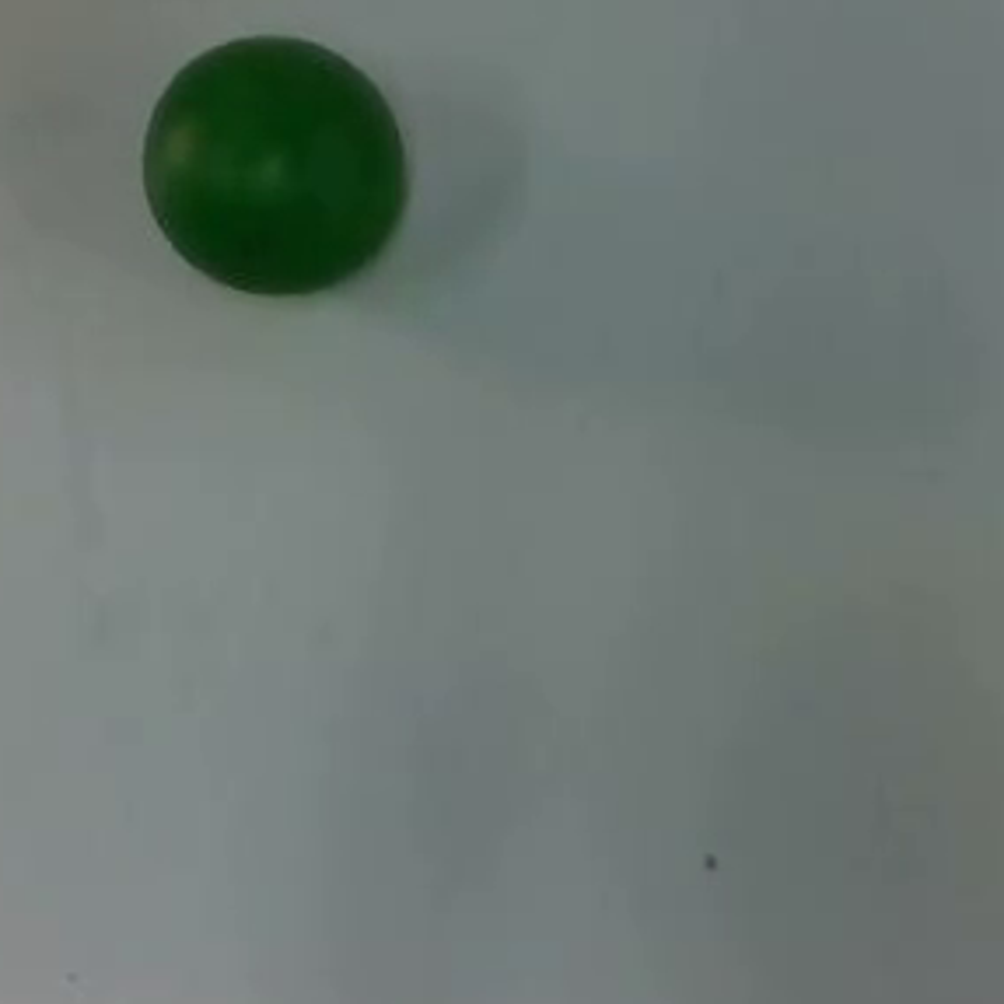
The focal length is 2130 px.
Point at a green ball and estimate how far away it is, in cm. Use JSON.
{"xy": [274, 162], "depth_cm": 35.7}
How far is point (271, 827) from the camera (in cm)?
36.4
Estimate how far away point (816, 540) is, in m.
0.376
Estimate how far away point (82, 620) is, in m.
0.374
